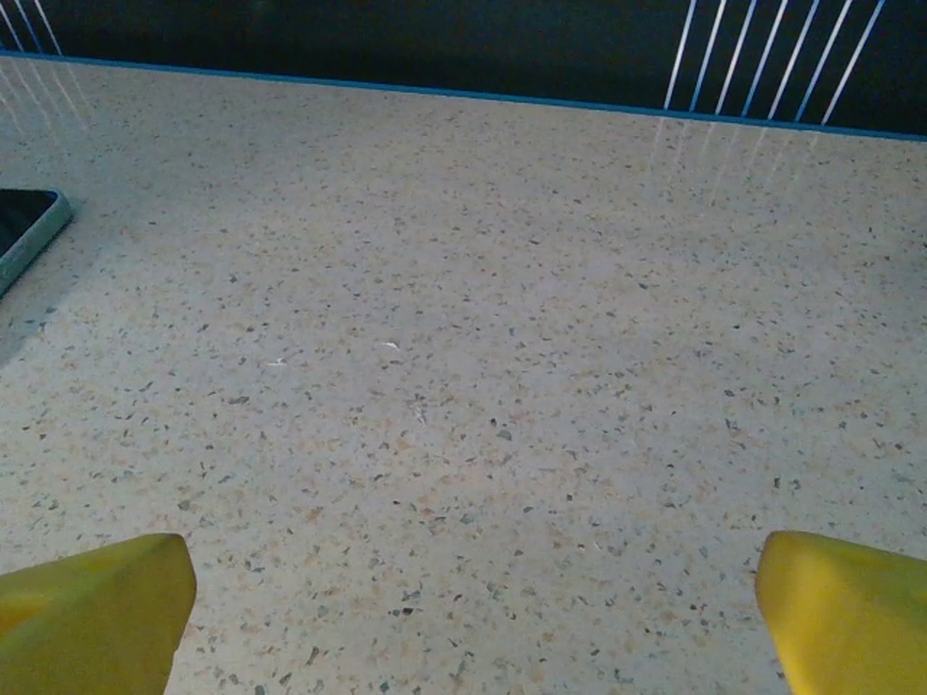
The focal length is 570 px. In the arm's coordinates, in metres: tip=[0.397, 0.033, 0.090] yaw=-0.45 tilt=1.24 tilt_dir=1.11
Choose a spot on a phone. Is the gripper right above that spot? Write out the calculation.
Phone: pixel (34, 216)
Spot straight below the gripper: (464, 693)
Error right in the picture: about -0.215 m
Error up in the picture: about 0.202 m
Picture right, in the arm's axes = (cos(yaw), sin(yaw)) = (cos(-0.45), sin(-0.45)) = (0.900, -0.435)
Picture up, in the arm's axes = (-sin(yaw), cos(yaw)) = (0.435, 0.900)
Move = error right * picture right + error up * picture up = -0.215 * (0.900, -0.435) + 0.202 * (0.435, 0.900) = (-0.106, 0.275) m
New position = tip + move = (0.397, 0.033) + (-0.106, 0.275) = (0.291, 0.308) m
Distance to move = sqrt((-0.106)^2 + 0.275^2) = 0.295 m
Lined up (within 0.02 m)? 0.295 >= 0.02, so no
